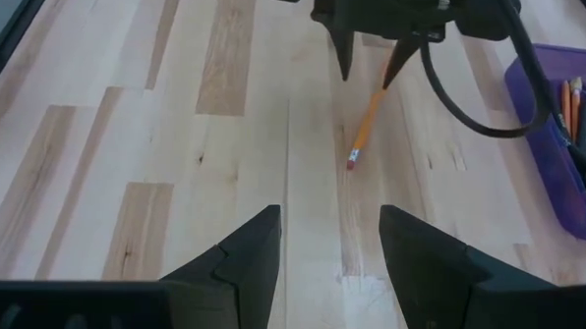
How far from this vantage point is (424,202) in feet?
0.931

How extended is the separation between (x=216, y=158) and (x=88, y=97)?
139mm

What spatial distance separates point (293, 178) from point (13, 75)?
28.5cm

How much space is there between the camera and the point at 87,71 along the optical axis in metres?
0.319

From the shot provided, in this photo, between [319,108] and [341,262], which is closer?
[341,262]

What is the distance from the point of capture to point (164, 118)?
301mm

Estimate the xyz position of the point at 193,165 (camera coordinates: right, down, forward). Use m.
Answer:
(-0.086, 0.001, 0.280)

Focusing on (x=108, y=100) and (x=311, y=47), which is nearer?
(x=108, y=100)

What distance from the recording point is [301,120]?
0.315 meters

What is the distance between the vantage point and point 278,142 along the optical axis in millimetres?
300

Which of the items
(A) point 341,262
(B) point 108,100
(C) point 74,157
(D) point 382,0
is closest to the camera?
(D) point 382,0

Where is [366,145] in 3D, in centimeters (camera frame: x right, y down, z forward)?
(7.1, -1.8, 30.7)

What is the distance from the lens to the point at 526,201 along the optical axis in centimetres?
29.4

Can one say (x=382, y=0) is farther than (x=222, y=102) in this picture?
No

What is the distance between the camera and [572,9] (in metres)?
0.462

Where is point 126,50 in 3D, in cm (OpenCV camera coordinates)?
(-17.4, -12.0, 33.7)

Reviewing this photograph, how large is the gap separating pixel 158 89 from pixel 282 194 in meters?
0.164

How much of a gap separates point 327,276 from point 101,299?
227 mm

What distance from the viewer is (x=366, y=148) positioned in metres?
0.306

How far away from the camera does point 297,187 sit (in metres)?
0.280

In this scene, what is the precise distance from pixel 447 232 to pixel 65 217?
1.019ft

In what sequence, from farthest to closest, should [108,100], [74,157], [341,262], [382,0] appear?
[108,100] → [74,157] → [341,262] → [382,0]

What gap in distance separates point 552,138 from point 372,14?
0.752 ft
